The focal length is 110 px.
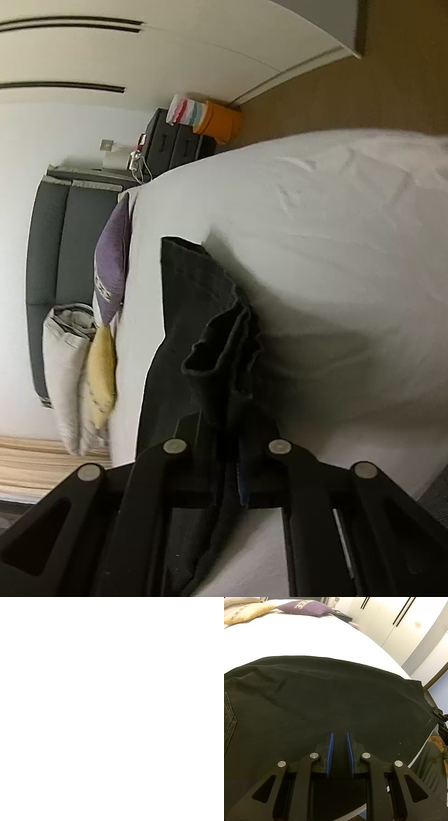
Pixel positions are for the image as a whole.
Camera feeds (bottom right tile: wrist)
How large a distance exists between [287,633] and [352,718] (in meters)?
0.42

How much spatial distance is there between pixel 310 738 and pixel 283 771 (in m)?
0.07

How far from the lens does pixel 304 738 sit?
12.0 cm

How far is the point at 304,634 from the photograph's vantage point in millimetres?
341

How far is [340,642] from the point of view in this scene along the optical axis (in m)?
0.37

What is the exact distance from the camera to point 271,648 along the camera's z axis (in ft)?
0.78

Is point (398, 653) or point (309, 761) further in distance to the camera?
point (398, 653)

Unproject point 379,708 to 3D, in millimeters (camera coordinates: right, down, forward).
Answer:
(75, -1, 173)

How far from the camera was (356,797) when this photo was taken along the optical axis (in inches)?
3.68

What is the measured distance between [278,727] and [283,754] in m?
0.03

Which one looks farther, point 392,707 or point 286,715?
point 392,707

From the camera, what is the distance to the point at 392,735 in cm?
14.9

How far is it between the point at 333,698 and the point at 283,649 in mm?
238

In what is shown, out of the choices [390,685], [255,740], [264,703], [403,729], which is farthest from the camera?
[390,685]

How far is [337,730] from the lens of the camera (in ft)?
0.44

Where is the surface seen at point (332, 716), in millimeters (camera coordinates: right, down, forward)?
(-6, 10, 144)

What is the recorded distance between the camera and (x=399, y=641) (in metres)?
0.96
